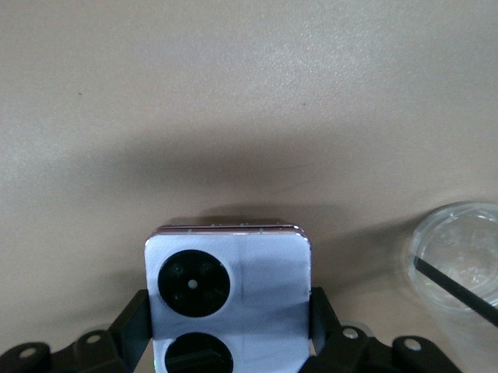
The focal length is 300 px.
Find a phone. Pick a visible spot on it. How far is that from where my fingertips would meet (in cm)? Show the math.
Where the fingertips would meet: at (231, 297), depth ≈ 16.4 cm
Phone: at (227, 279), depth ≈ 12.6 cm
Forward = object depth − fingertip depth = 12.6 − 16.4 = -3.8 cm
Right of the fingertips ≈ 0.1 cm
Down from the fingertips ≈ -2.1 cm
Distance = √(forward² + right² + down²) = √((-3.8)² + 0.1² + (-2.1)²) = 4.3 cm
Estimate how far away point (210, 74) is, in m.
0.144
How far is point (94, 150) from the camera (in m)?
0.154
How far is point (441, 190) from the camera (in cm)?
15.0
